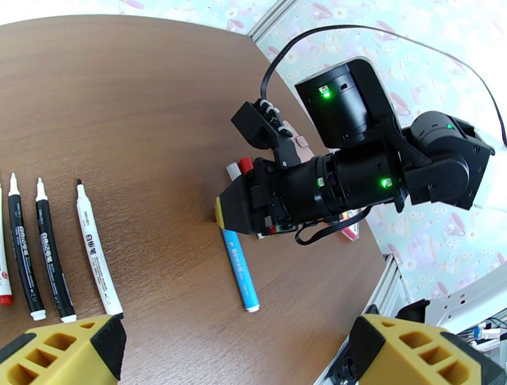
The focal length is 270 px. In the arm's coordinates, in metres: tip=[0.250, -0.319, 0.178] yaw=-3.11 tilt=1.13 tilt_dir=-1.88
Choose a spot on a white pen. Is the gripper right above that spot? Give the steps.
White pen: pixel (109, 298)
Going straight down, the gripper lands at: (136, 332)
Gap right in the image ≈ -0.030 m
Gap up in the image ≈ 0.026 m
Image right, in the arm's axes = (cos(yaw), sin(yaw)) = (cos(-3.11), sin(-3.11)) = (-1.000, -0.032)
Image up, in the arm's axes = (-sin(yaw), cos(yaw)) = (0.032, -1.000)
Move = gap right × image right + gap up × image up = -0.030 × (-1.000, -0.032) + 0.026 × (0.032, -1.000) = (0.031, -0.025) m
Goal = tip + move = (0.250, -0.319) + (0.031, -0.025) = (0.281, -0.344) m
Length of the move = √(0.031² + (-0.025)²) = 0.040 m
Lined up (within 0.02 m)? 0.040 ≥ 0.02, so no
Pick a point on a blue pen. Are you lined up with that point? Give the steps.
Blue pen: pixel (243, 278)
Going straight down, the gripper lands at: (136, 332)
Gap right in the image ≈ 0.112 m
Gap up in the image ≈ 0.071 m
Image right, in the arm's axes = (cos(yaw), sin(yaw)) = (cos(-3.11), sin(-3.11)) = (-1.000, -0.032)
Image up, in the arm's axes = (-sin(yaw), cos(yaw)) = (0.032, -1.000)
Move = gap right × image right + gap up × image up = 0.112 × (-1.000, -0.032) + 0.071 × (0.032, -1.000) = (-0.110, -0.075) m
Goal = tip + move = (0.250, -0.319) + (-0.110, -0.075) = (0.140, -0.394) m
Length of the move = √((-0.110)² + (-0.075)²) = 0.133 m
Lined up (within 0.02 m)? 0.133 ≥ 0.02, so no
